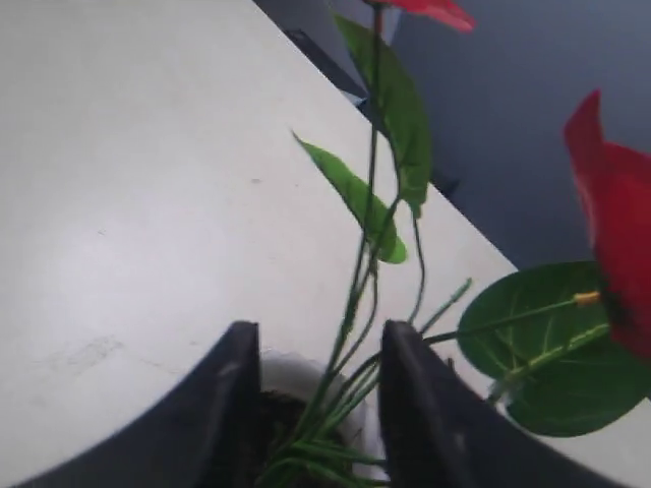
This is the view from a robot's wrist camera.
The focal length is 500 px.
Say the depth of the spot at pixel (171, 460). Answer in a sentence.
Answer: The image puts the spot at pixel (171, 460) at a depth of 6.4 centimeters.
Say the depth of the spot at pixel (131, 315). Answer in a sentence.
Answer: The image puts the spot at pixel (131, 315) at a depth of 38.0 centimeters.
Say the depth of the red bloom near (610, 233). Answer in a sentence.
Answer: The image puts the red bloom near (610, 233) at a depth of 15.2 centimeters.
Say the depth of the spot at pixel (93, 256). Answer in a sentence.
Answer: The image puts the spot at pixel (93, 256) at a depth of 40.6 centimeters.
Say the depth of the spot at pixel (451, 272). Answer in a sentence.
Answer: The image puts the spot at pixel (451, 272) at a depth of 49.5 centimeters.
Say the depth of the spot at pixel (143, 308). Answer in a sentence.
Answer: The image puts the spot at pixel (143, 308) at a depth of 38.6 centimeters.
